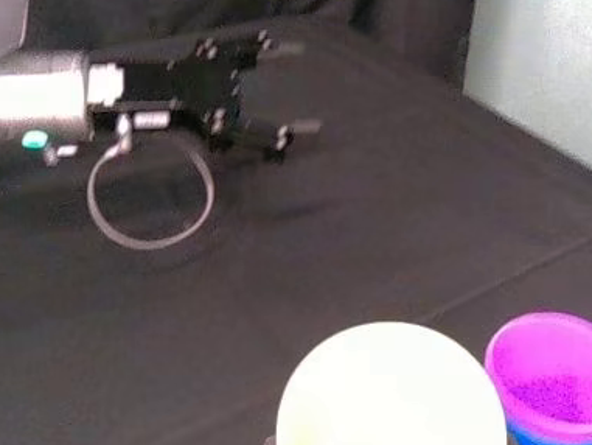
(1) How far away does the spot at [494, 24] sit from the point where this was shot (inches)?
Solution: around 39.1 inches
(2) The purple cup at [563, 372] and the spot at [118, 332]: distance (inches)?
Solution: around 10.9 inches
(3) Guess how far the purple cup at [563, 372] is from the lens. (in inches)
Solution: around 11.3 inches
(4) Could you estimate how far the spot at [322, 72] is from the camera (inches)?
Solution: around 29.2 inches
